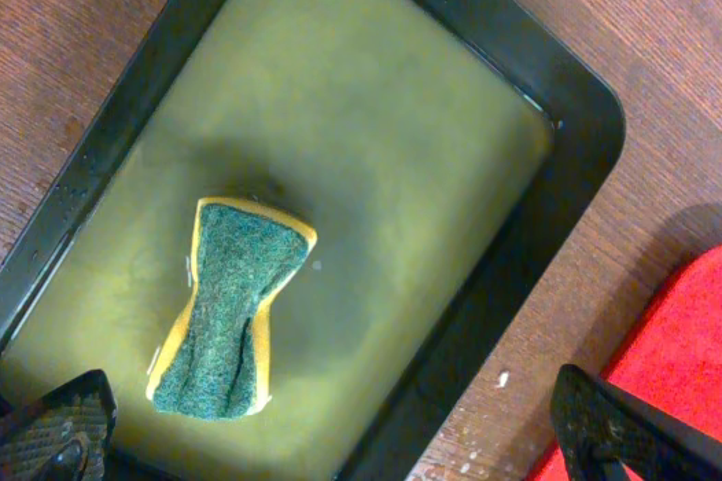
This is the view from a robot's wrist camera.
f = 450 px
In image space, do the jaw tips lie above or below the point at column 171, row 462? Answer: above
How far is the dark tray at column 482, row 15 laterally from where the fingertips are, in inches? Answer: 2.6 inches right
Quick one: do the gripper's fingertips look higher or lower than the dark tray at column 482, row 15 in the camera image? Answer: lower
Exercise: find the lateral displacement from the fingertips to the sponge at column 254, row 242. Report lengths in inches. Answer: 1.3 inches left
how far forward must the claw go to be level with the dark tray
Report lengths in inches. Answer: 6.0 inches
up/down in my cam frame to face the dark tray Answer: up
